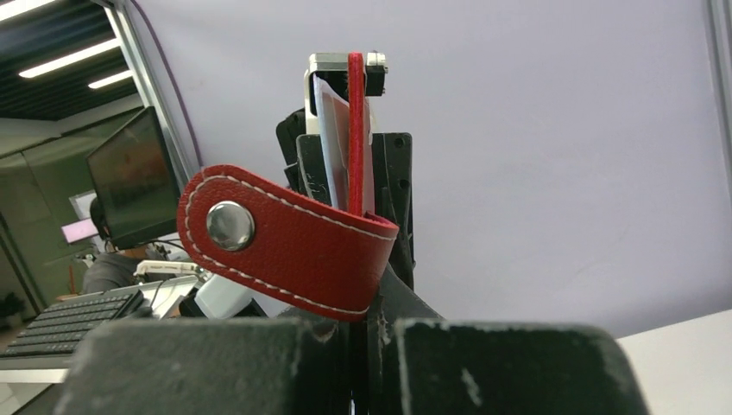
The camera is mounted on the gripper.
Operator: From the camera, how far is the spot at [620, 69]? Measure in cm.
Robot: 67.3cm.
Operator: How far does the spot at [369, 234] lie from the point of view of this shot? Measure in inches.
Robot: 3.3in.
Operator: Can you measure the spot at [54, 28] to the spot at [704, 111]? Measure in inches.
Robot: 150.4in.
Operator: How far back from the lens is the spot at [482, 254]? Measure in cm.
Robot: 75.3cm.
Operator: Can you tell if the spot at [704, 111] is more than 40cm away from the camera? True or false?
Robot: True.
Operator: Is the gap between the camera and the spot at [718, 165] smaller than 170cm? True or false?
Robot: True.
